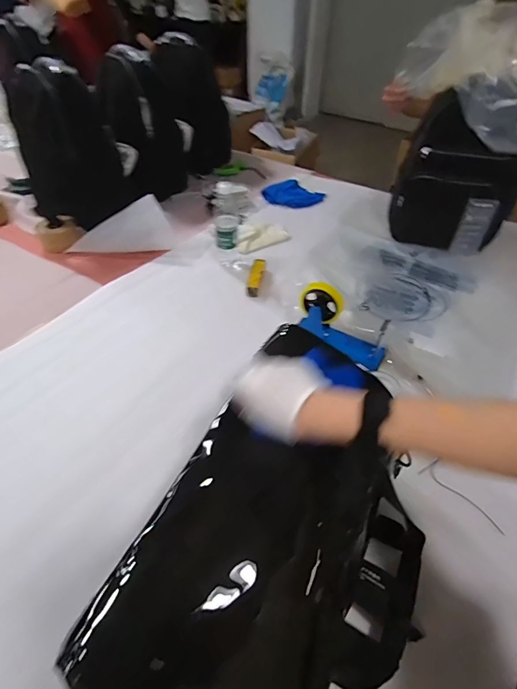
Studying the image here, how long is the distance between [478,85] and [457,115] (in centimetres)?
6.8

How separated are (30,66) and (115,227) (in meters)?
0.435

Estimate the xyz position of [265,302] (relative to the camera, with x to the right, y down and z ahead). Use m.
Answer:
(0.018, -0.106, 0.995)

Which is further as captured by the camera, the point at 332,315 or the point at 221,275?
the point at 221,275

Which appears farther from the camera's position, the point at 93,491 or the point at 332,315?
the point at 332,315

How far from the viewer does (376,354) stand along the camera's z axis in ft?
2.719

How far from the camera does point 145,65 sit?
1.206 metres

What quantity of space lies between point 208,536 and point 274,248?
0.823 meters

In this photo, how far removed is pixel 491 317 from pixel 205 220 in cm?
88.9

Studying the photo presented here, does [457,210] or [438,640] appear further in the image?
[457,210]

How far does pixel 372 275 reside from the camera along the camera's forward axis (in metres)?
1.066

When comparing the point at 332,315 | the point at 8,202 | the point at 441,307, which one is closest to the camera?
the point at 332,315

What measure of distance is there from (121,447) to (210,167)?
3.752ft

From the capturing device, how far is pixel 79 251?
3.802ft

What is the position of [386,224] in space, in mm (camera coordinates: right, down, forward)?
(414, -390, 1272)

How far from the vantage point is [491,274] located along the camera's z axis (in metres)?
1.093

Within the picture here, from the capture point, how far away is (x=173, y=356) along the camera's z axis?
2.962 feet

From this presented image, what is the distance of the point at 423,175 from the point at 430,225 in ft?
0.489

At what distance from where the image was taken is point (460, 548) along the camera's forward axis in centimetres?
62.6

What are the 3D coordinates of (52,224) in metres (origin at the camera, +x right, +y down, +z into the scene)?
(-0.611, -0.356, 1.163)

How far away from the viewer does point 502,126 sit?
0.961 metres

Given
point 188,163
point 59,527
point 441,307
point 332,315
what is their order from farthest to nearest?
1. point 188,163
2. point 441,307
3. point 332,315
4. point 59,527

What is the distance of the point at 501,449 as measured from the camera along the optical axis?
310mm
